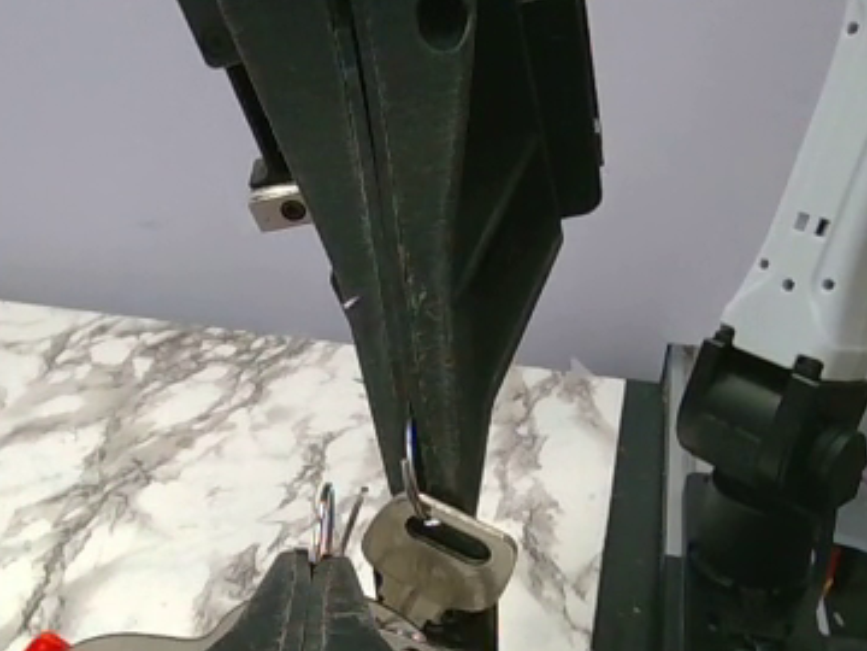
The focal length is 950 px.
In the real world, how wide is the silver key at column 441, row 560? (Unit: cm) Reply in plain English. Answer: In reality, the silver key at column 441, row 560 is 2.4 centimeters wide.
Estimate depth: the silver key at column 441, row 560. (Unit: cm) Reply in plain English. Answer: From the lens, the silver key at column 441, row 560 is about 15.9 centimeters away.
